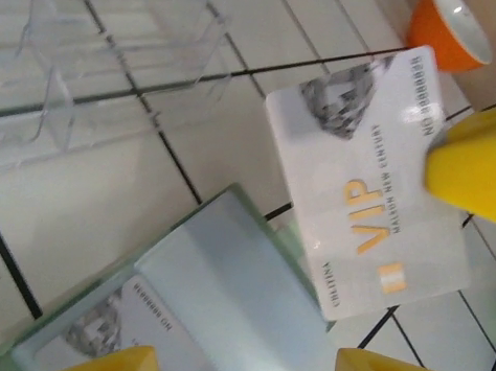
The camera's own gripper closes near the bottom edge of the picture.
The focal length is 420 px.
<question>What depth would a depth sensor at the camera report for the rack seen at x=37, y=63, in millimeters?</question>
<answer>204 mm.</answer>
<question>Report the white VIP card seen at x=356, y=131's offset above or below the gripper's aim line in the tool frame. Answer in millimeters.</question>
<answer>38 mm up.</answer>
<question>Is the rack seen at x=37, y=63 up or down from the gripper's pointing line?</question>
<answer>Up.</answer>
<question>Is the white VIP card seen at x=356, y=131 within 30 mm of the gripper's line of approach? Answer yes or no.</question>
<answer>No.</answer>
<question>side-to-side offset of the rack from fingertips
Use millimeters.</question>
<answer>103 mm to the left.</answer>
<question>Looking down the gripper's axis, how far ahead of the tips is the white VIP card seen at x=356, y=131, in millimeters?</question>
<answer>64 mm.</answer>
